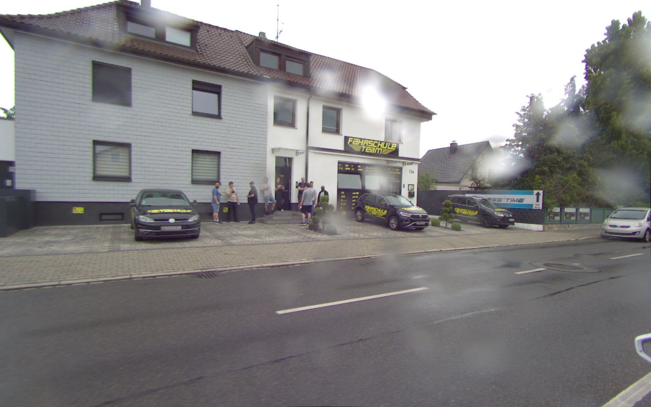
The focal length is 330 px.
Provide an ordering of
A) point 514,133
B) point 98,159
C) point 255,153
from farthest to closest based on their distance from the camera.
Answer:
point 514,133 → point 255,153 → point 98,159

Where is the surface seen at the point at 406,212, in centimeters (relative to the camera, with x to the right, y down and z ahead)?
(347, 27, 1468)

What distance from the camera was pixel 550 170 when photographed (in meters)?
20.6

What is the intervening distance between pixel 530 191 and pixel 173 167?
62.0ft

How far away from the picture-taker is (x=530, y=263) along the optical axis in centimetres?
837

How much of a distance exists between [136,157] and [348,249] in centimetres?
942

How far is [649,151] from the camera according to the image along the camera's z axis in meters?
24.5

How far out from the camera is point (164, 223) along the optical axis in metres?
9.31

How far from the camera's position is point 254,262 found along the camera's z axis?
782cm

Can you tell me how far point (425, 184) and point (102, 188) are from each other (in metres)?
23.8

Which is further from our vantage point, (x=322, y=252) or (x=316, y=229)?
(x=316, y=229)

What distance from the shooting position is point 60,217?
12.1 metres

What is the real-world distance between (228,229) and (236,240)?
2.20 metres

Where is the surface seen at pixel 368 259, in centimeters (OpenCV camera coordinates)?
(106, 134, 873)

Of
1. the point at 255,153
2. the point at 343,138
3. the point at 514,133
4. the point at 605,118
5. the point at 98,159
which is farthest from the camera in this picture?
the point at 605,118

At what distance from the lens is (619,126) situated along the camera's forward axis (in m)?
25.6

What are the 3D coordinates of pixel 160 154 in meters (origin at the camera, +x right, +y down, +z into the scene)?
(-6.87, -2.02, 13.72)

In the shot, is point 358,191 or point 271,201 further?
point 358,191

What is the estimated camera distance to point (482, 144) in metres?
39.0

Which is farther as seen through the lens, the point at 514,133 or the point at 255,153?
the point at 514,133

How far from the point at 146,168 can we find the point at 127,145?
3.67ft

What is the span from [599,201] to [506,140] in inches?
307

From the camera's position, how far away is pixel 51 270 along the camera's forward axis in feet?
20.7
